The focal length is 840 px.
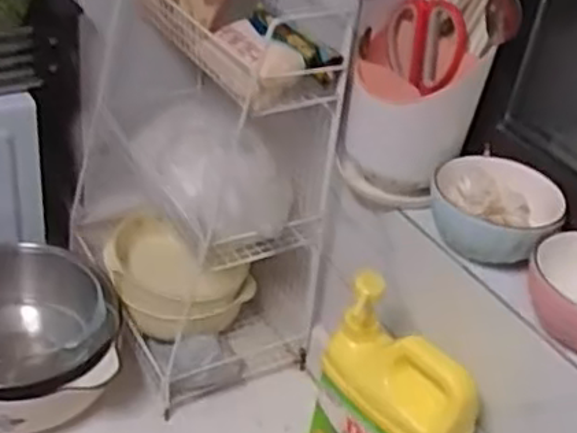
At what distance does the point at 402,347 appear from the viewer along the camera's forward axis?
731 millimetres

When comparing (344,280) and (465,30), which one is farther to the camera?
(344,280)

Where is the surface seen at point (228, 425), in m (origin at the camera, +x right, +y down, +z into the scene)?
(-0.065, 0.226, 0.911)

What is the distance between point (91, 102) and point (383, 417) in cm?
53.9

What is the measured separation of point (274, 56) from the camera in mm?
773

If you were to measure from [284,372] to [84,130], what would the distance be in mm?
387

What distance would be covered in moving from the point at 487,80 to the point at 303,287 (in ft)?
1.066

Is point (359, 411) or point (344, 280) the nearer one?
point (359, 411)

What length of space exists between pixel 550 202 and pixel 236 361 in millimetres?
391

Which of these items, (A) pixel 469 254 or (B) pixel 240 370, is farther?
(B) pixel 240 370

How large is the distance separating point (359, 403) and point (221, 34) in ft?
1.223

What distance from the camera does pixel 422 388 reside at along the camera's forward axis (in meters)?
0.727

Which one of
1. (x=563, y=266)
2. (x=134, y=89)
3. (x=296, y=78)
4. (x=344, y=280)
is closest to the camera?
(x=563, y=266)

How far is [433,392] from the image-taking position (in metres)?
0.723

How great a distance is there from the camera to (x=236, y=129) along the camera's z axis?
0.884 meters

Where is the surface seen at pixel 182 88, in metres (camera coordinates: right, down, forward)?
(-0.137, -0.167, 1.090)

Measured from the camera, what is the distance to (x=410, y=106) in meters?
0.758

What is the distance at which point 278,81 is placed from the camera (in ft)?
2.543

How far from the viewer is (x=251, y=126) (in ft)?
2.879

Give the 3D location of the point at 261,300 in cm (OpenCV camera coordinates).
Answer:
(-3.4, 10.4, 104.4)

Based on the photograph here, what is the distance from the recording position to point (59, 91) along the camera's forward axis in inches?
38.43

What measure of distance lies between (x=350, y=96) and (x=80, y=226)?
0.449m

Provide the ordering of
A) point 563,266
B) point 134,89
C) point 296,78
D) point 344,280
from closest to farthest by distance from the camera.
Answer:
1. point 563,266
2. point 296,78
3. point 344,280
4. point 134,89
